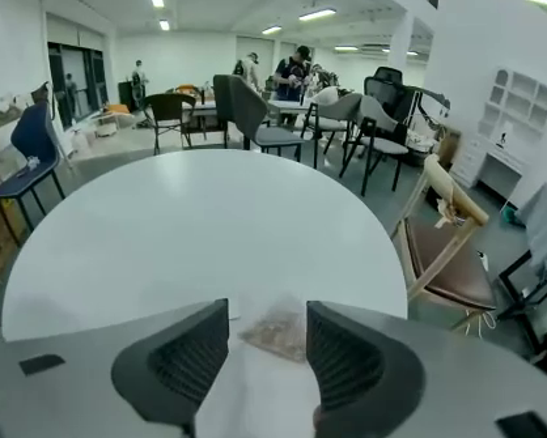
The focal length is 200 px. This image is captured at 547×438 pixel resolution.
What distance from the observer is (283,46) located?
5125 mm

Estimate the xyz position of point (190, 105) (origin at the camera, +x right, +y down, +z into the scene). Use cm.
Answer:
(-83.7, -115.7, 172.3)

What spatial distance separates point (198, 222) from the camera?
275 millimetres

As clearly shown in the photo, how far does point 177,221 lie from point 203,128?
2537 millimetres

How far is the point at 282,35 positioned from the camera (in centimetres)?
481.5

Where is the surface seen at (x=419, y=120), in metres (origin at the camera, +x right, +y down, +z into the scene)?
(2.141, -1.379, 2.341)

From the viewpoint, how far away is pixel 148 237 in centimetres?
24.2

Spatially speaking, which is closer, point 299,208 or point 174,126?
point 299,208

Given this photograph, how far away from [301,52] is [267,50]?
4.146m

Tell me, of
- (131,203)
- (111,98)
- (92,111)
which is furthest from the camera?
(111,98)

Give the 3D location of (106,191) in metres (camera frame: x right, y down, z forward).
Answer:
(-0.306, -0.047, 0.292)

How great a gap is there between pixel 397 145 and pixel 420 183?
125.6 centimetres

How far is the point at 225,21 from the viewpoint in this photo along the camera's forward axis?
392.6 cm

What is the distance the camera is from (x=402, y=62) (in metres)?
2.585

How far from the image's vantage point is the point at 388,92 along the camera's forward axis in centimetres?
197.2

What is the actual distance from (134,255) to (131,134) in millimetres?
4570

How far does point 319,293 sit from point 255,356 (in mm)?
95

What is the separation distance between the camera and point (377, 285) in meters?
0.220

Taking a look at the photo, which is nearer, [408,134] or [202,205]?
[202,205]

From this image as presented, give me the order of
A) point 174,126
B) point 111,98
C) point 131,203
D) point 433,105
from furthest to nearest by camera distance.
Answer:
1. point 111,98
2. point 433,105
3. point 174,126
4. point 131,203

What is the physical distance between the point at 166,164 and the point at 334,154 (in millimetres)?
2530

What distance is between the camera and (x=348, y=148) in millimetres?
2797

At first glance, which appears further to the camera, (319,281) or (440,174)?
(440,174)
